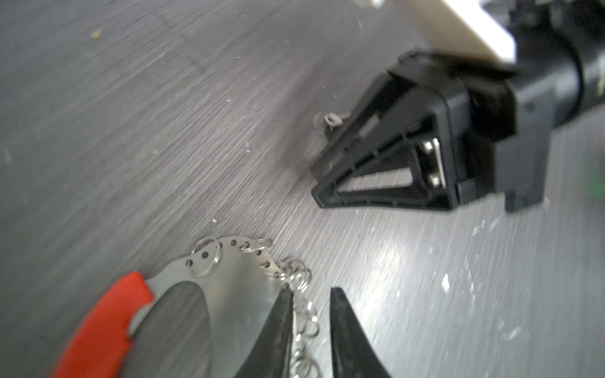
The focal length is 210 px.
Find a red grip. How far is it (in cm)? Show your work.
Position in the image: (97, 349)
Edges: (85, 319), (130, 345)
Apparent size = sqrt((130 - 85)**2 + (345 - 319)**2) = 52 px
True size ~ 2.7 cm
Distance from the camera = focal length * true size / apparent size = 210 * 2.7 / 52 = 10.9 cm
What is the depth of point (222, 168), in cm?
16.1
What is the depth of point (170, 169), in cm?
15.1
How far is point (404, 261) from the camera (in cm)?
18.1
